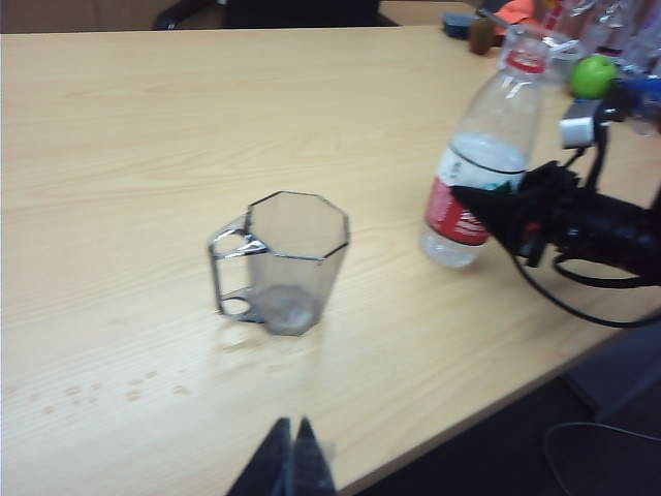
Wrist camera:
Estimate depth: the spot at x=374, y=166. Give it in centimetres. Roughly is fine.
63
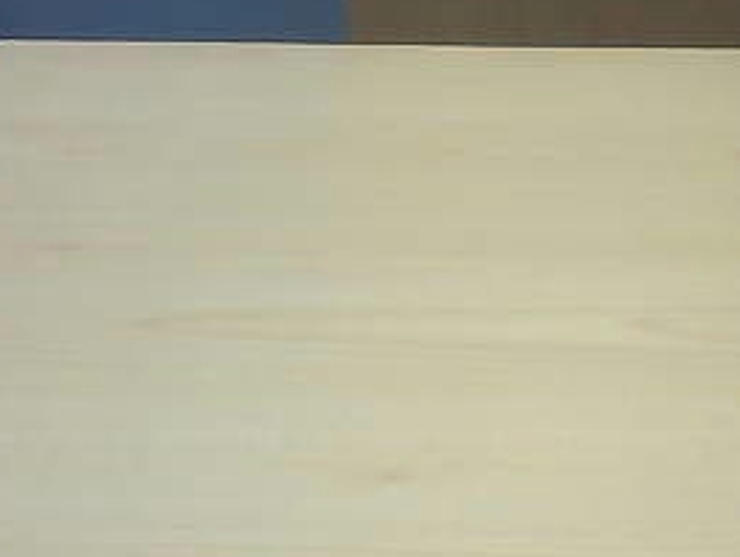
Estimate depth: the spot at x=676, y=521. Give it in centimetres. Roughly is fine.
38
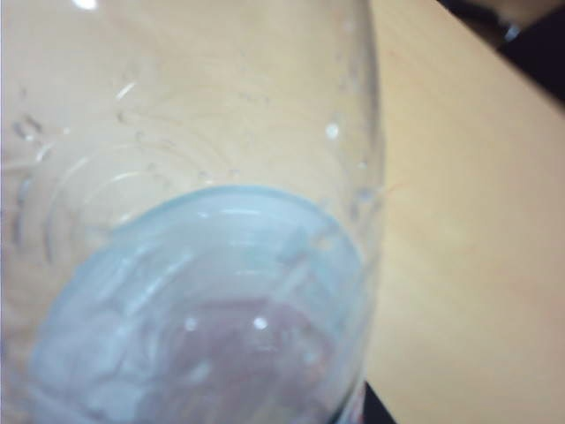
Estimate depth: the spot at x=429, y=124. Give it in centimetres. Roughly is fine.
43
